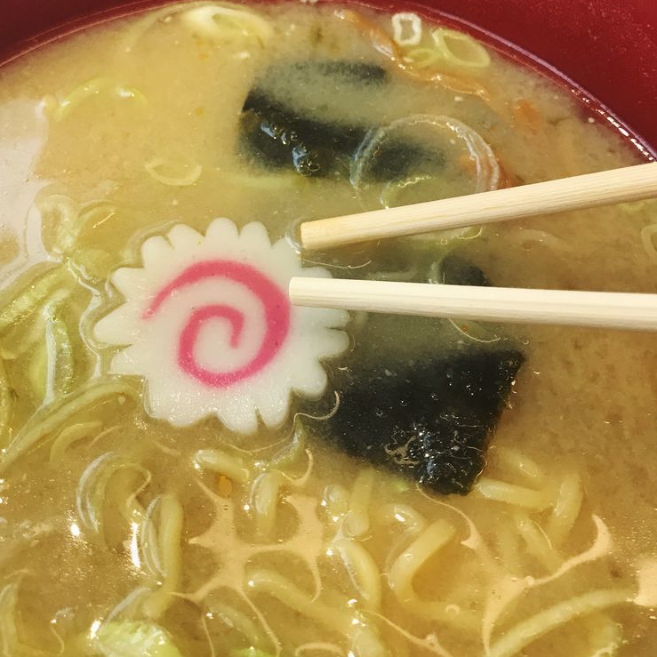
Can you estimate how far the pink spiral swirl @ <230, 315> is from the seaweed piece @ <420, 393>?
3.2 cm
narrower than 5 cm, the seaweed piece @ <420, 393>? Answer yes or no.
yes
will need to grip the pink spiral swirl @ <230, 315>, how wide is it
Approximately 2.1 cm.
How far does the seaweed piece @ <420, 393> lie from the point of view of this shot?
17.6 cm.
